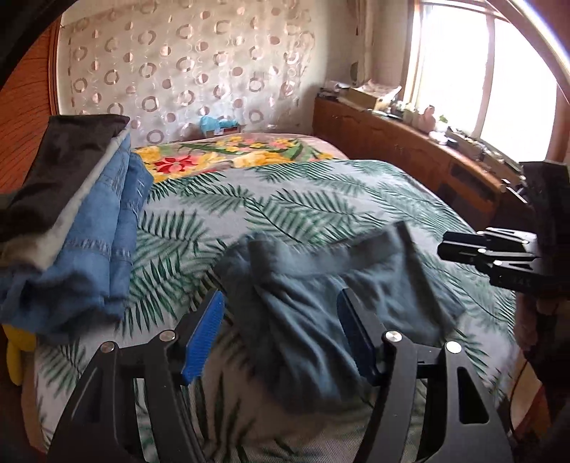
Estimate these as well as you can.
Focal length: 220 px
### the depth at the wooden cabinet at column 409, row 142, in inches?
44.0 in

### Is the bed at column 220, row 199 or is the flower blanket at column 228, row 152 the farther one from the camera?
the flower blanket

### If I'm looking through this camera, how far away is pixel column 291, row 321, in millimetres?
139 mm

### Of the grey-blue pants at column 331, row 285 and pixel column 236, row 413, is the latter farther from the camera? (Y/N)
N

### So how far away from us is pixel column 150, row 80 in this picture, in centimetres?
113.8 cm

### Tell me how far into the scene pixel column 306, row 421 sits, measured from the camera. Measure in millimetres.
111 mm

